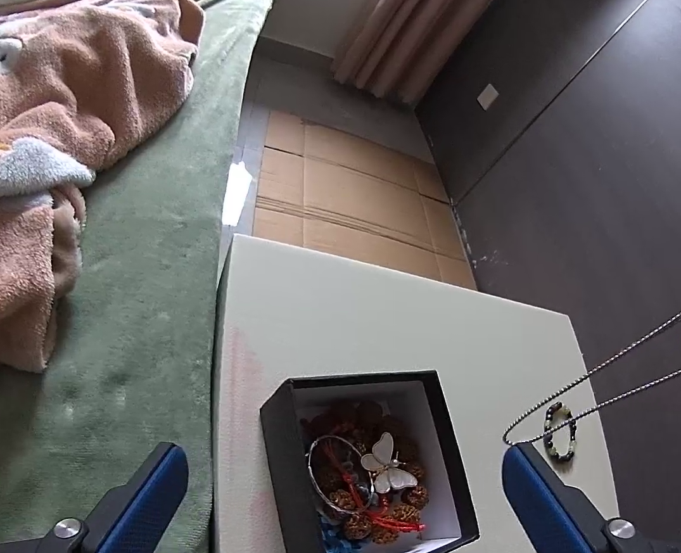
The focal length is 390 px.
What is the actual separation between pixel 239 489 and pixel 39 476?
123mm

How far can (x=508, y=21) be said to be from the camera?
1.169 meters

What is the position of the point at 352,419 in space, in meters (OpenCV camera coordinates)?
(0.008, 0.089, 0.234)

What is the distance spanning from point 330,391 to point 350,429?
0.033 metres

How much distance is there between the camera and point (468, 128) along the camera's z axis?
1325mm

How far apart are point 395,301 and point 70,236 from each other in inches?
10.41

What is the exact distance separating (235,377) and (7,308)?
15.0cm

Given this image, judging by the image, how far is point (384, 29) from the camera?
50.42 inches

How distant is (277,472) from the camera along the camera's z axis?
0.200 metres

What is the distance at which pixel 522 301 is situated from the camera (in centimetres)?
95.8

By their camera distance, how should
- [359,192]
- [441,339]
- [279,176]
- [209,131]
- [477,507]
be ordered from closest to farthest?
[477,507]
[441,339]
[209,131]
[279,176]
[359,192]

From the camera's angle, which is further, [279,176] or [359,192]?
[359,192]

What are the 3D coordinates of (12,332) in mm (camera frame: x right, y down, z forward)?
(-185, 23, 161)

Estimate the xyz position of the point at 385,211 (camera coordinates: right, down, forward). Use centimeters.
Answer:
(13.4, -19.6, 115.9)

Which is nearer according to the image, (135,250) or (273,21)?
(135,250)

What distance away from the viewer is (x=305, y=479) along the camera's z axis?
16.6 cm

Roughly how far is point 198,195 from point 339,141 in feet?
3.487

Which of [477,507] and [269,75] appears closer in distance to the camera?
[477,507]

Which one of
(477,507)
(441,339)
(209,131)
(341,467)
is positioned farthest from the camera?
(209,131)

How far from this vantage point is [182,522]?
17.2cm

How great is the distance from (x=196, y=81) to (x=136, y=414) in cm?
38.8

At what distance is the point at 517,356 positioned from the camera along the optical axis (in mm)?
374

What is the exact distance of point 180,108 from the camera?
0.369 metres
